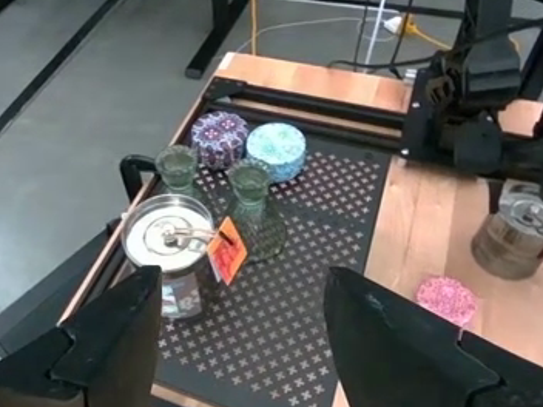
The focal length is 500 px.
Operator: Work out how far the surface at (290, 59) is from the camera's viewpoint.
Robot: Roughly 2.39 m
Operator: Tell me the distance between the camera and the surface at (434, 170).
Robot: Roughly 0.76 m
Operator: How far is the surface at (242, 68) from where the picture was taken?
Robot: Roughly 0.91 m
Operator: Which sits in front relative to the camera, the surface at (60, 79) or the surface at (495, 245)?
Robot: The surface at (495, 245)
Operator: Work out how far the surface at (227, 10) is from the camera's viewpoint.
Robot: Roughly 2.40 m
